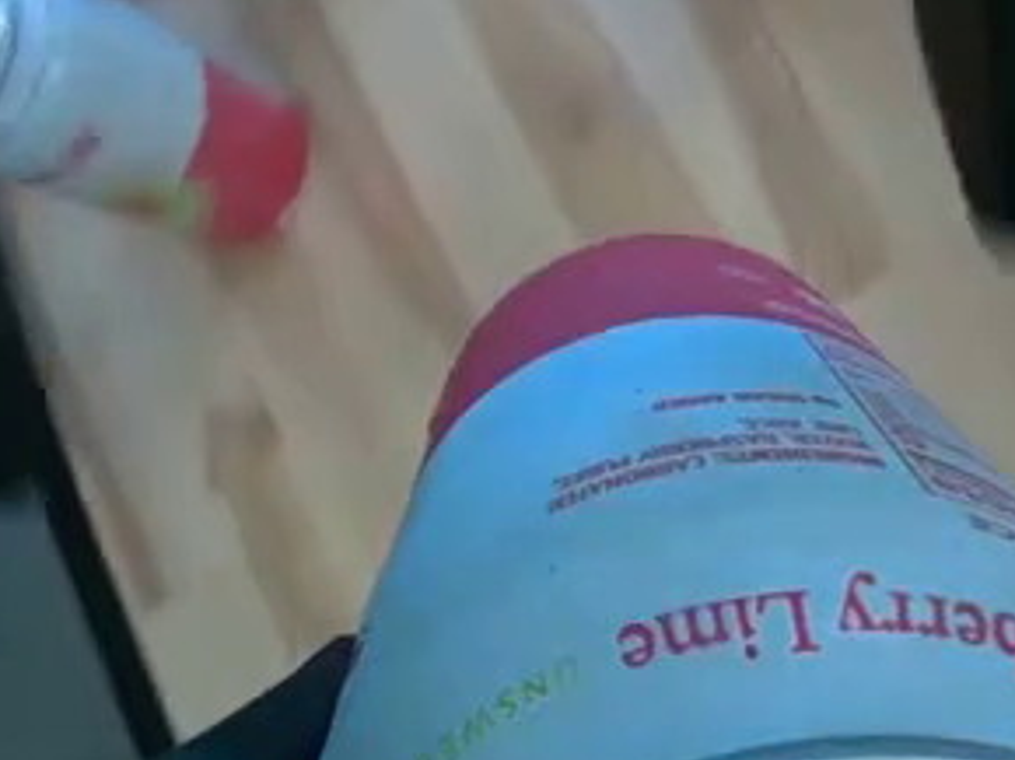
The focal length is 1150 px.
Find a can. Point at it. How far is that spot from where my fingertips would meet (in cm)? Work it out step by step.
Where the fingertips would meet: at (768, 704), depth ≈ 10.9 cm
Can: at (106, 117), depth ≈ 33.1 cm
Ahead = object depth - fingertip depth = 33.1 - 10.9 = 22.2 cm
Right of the fingertips ≈ -17.1 cm
Down from the fingertips ≈ -13.3 cm
Straight-line distance = √(ahead² + right² + down²) = √(22.2² + (-17.1)² + (-13.3)²) = 31.0 cm
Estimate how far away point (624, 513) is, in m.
0.071
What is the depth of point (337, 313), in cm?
41.9
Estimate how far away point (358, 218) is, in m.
0.416
